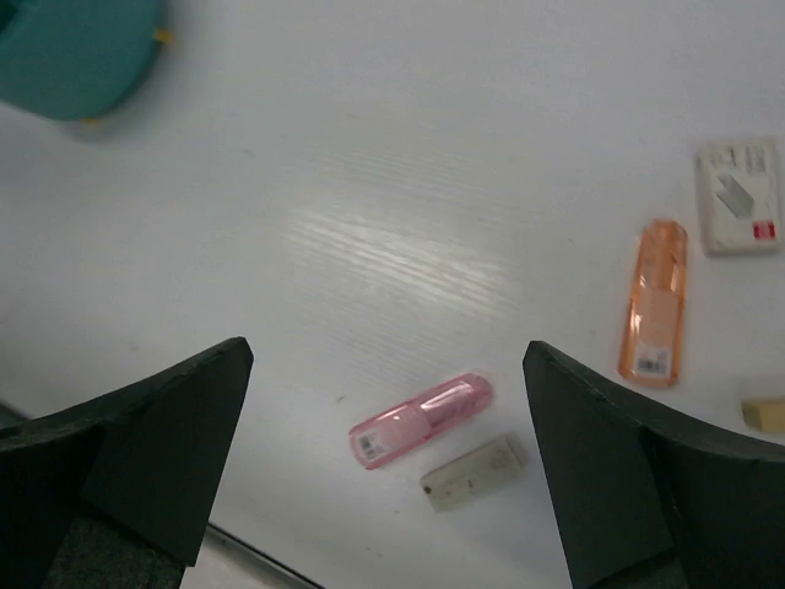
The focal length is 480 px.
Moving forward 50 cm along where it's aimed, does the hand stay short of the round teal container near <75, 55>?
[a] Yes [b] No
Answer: [b]
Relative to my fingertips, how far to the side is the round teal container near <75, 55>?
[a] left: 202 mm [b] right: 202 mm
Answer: [a]
